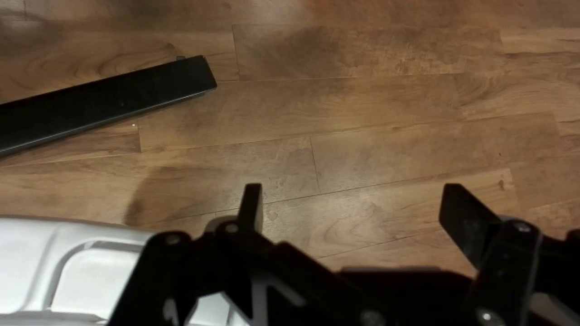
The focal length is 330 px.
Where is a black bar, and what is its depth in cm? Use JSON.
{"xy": [108, 99], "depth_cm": 63.3}
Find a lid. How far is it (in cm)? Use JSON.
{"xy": [97, 280], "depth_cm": 15.9}
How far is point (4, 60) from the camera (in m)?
0.667
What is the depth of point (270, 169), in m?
0.799
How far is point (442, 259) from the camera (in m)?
0.904
